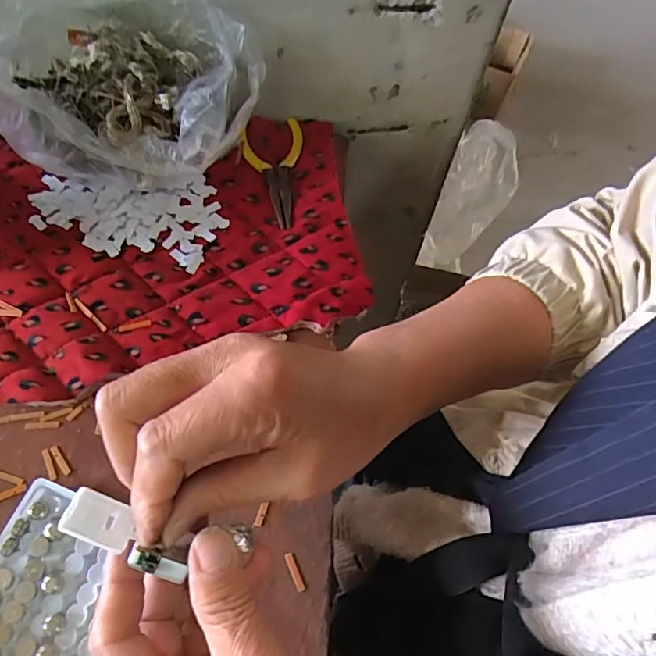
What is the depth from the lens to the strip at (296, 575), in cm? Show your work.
Edges: (288, 552), (303, 592)
Real span across the line of sight: about 2.5 cm
Apparent span = sqrt((303 - 288)^2 + (592 - 552)^2) = 43 px
Focal length: about 500 px
Distance = focal length * real span / apparent span = 500 * 2.5 / 43 = 29.1 cm
